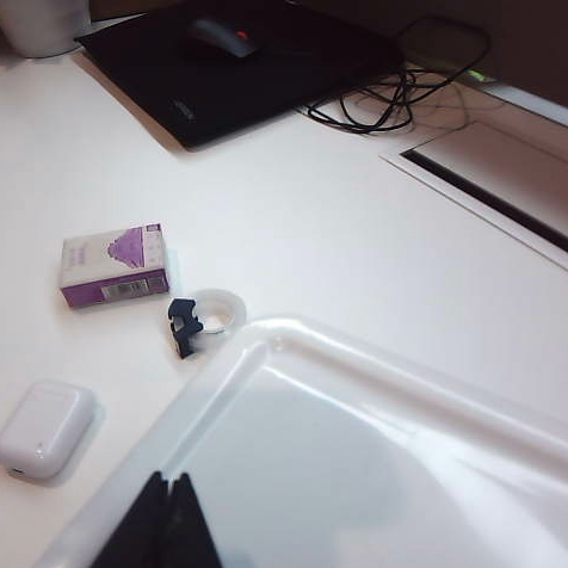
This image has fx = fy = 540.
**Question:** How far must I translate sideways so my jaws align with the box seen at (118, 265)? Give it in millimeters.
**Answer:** Left 69 millimeters

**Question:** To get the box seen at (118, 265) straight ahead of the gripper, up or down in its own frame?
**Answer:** Down

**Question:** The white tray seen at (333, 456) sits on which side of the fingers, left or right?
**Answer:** Right

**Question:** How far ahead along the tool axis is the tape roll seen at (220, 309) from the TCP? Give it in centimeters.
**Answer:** 23.5 centimeters

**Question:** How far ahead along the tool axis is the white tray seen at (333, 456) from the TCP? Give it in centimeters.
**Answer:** 13.5 centimeters

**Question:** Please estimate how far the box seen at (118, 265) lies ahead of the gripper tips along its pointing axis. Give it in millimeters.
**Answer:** 263 millimeters

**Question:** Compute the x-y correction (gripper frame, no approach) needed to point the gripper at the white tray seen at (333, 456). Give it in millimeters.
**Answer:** Right 64 millimeters / down 144 millimeters

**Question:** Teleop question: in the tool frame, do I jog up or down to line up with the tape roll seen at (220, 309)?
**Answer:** Down

